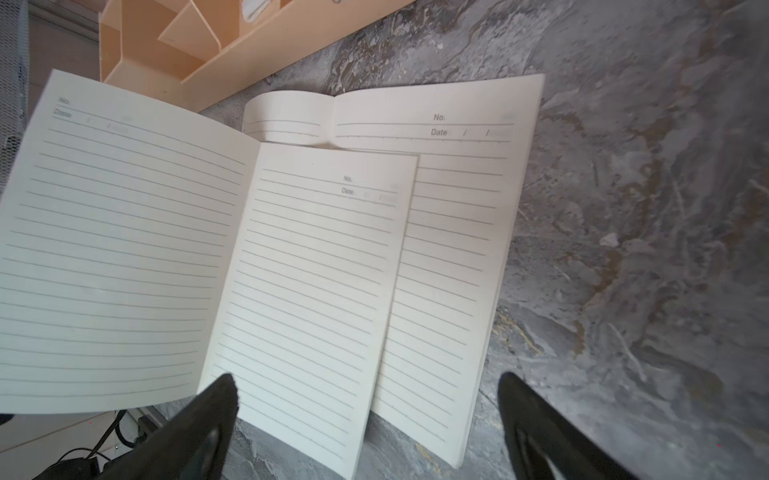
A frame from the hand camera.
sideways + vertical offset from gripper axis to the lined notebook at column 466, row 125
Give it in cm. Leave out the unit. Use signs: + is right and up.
[+5.5, +7.2]

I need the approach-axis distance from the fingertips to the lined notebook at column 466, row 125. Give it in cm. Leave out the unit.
10.4

